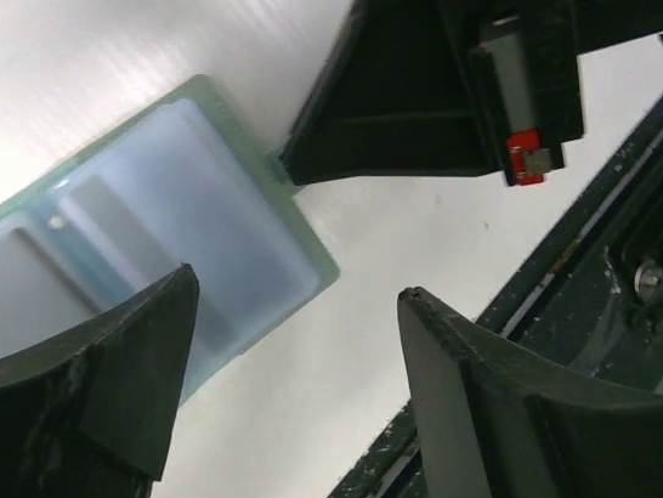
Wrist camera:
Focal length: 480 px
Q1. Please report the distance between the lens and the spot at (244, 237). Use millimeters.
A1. 196 mm.

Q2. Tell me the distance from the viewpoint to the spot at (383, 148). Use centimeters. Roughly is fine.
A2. 16 cm.

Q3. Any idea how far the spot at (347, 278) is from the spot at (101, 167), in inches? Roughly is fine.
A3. 5 in.

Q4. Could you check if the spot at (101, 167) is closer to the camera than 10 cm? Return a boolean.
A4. False

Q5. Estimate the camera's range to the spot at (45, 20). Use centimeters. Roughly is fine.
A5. 17 cm.

